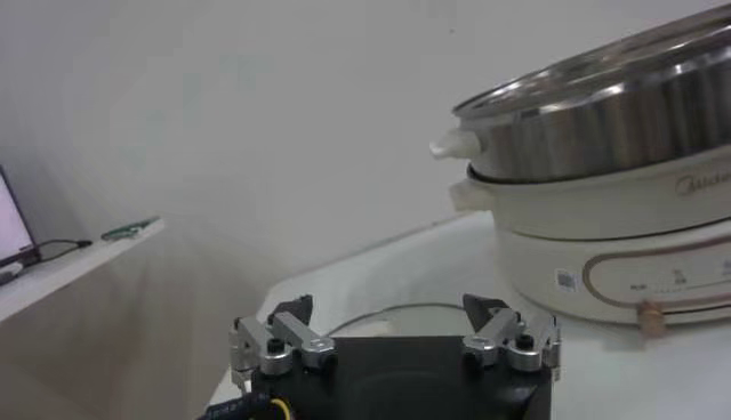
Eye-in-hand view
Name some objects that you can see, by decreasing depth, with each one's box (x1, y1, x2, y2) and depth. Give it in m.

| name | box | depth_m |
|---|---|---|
| computer monitor | [0, 167, 37, 267] | 0.649 |
| white electric cooker | [432, 6, 731, 332] | 0.279 |
| stainless steel steamer pot | [453, 6, 731, 184] | 0.248 |

